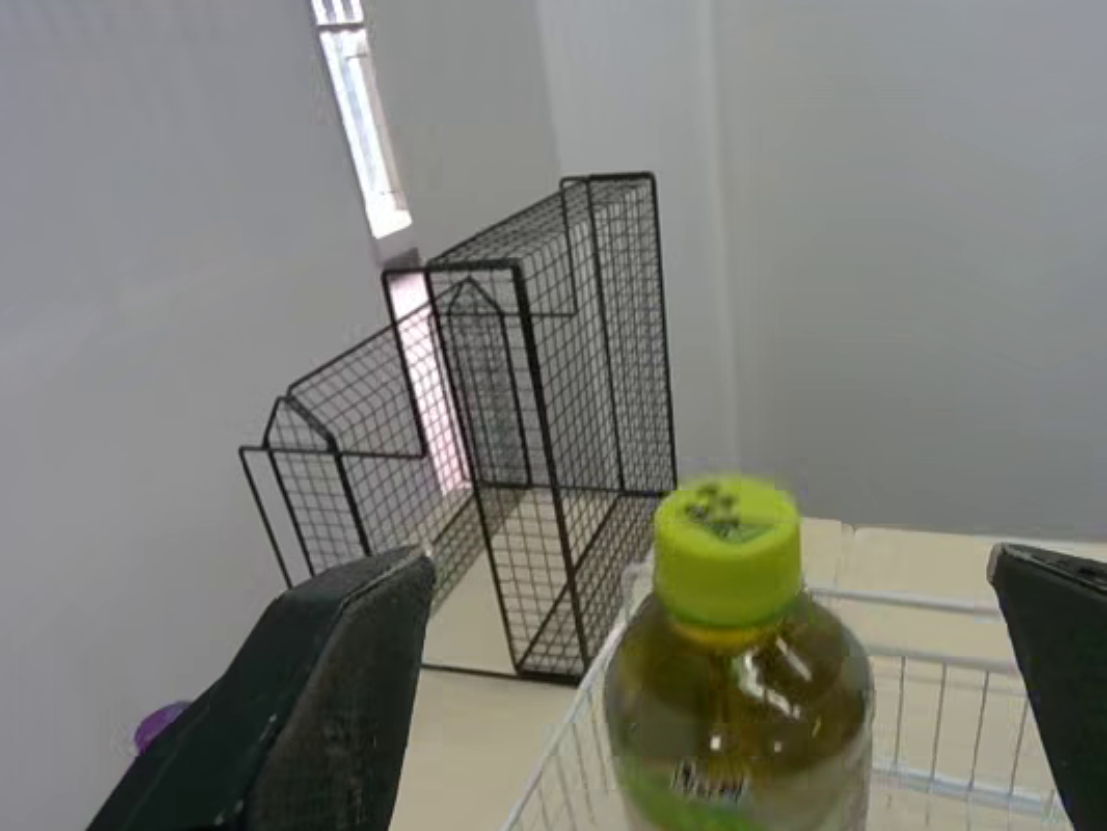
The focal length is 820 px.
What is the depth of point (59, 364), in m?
0.586
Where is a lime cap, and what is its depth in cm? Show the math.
Position in the image: (727, 530)
Edge pixels: (657, 550), (798, 550)
Span in pixels = 798 − 657 = 141 px
Actual span ≈ 2.7 cm
Distance = focal length × actual span ÷ span in pixels = 820 × 2.7 ÷ 141 = 15.7 cm
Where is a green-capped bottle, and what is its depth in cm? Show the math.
Position in the image: (736, 686)
Edge pixels: (609, 732), (869, 732)
Span in pixels = 869 − 609 = 260 px
Actual span ≈ 5.6 cm
Distance = focal length × actual span ÷ span in pixels = 820 × 5.6 ÷ 260 = 17.7 cm
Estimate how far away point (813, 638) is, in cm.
17.0
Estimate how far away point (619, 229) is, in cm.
70.6
